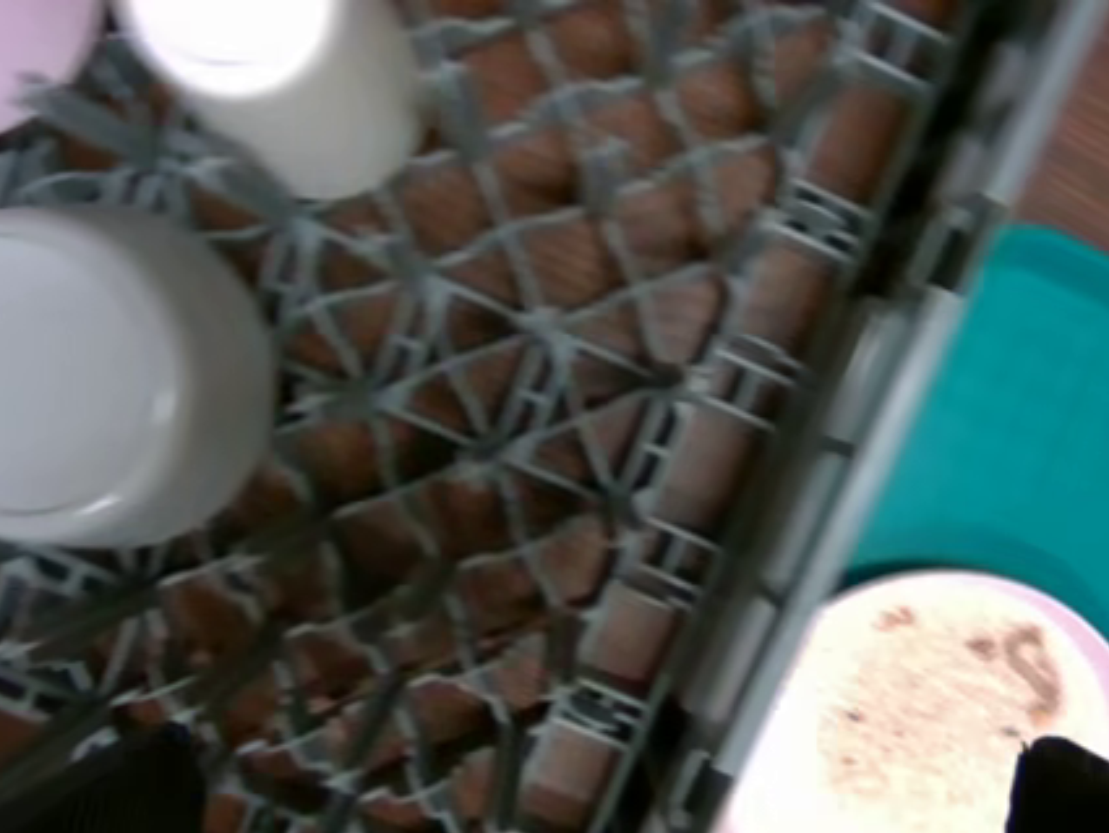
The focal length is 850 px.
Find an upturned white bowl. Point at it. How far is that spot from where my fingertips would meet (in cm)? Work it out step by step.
Where the fingertips would meet: at (601, 772), depth ≈ 9.5 cm
Upturned white bowl: at (58, 374), depth ≈ 24.3 cm
Forward = object depth − fingertip depth = 24.3 − 9.5 = 14.8 cm
Right of the fingertips ≈ -15.8 cm
Down from the fingertips ≈ -6.2 cm
Total distance = √(forward² + right² + down²) = √(14.8² + (-15.8)² + (-6.2)²) = 22.5 cm
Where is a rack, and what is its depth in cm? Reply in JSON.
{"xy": [557, 392], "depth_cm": 33.4}
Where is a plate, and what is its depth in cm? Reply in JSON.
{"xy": [935, 758], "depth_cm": 35.9}
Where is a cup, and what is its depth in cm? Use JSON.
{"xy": [280, 79], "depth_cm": 22.2}
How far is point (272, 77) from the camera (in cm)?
22.1
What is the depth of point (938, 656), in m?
0.355
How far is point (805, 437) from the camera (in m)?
0.300
